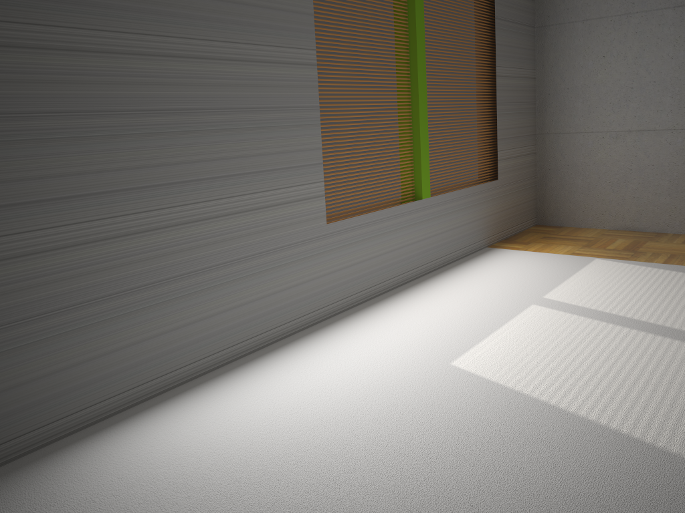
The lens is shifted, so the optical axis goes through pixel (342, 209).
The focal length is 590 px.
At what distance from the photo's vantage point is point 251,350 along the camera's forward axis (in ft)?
11.7

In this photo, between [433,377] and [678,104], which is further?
[678,104]

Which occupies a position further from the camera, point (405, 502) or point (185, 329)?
point (185, 329)

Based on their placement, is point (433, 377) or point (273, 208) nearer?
point (433, 377)

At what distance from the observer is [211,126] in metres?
3.25

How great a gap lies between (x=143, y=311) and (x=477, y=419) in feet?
5.56

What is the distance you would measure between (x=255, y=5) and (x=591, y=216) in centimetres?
484

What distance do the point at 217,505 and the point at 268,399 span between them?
82 centimetres

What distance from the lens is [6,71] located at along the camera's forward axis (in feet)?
7.95

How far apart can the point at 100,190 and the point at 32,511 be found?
1.34m

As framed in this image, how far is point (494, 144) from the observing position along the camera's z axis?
21.8 feet

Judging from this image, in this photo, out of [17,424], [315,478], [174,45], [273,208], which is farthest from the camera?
[273,208]

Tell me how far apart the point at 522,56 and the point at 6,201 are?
18.3 ft

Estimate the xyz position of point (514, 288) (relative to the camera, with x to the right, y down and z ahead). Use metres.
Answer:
(1.34, 0.61, 4.60)

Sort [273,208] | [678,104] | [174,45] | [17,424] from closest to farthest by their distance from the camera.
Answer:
[17,424] < [174,45] < [273,208] < [678,104]

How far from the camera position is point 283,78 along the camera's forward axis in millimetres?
3668

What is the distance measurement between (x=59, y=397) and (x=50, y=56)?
1512 millimetres

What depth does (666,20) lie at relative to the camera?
5980 mm

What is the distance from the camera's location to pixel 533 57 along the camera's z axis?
22.3 feet

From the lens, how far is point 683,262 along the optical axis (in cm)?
506

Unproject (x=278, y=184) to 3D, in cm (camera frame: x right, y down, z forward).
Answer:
(-40, -15, 368)

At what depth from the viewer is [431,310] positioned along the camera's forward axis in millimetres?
4186

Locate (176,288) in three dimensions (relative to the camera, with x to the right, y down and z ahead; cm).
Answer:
(-88, 42, 313)
